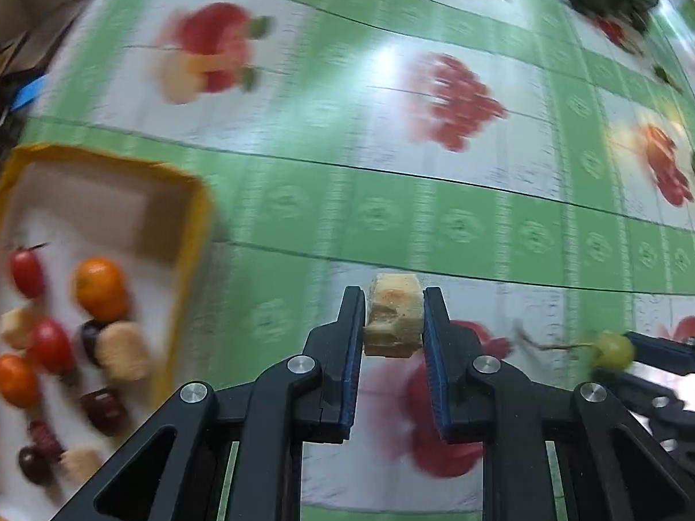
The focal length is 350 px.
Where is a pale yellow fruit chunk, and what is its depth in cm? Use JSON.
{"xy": [392, 327], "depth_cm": 10.8}
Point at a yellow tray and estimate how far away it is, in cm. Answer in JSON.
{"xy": [197, 208], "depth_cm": 14.6}
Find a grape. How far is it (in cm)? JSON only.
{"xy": [614, 348], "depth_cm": 16.1}
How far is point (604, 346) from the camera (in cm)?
16.5
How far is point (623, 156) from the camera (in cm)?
24.8
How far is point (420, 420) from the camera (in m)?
0.16
